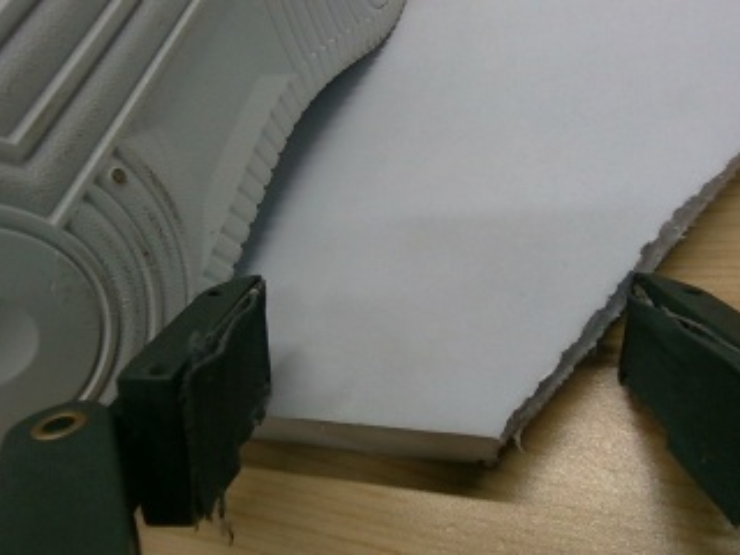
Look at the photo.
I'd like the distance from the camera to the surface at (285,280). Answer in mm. 135 millimeters.
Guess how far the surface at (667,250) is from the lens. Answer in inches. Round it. 4 inches.
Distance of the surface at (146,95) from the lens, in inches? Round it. 4 inches.
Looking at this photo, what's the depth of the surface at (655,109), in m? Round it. 0.12 meters.
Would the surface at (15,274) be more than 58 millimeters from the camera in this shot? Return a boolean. True
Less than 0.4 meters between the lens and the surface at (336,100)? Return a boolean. True
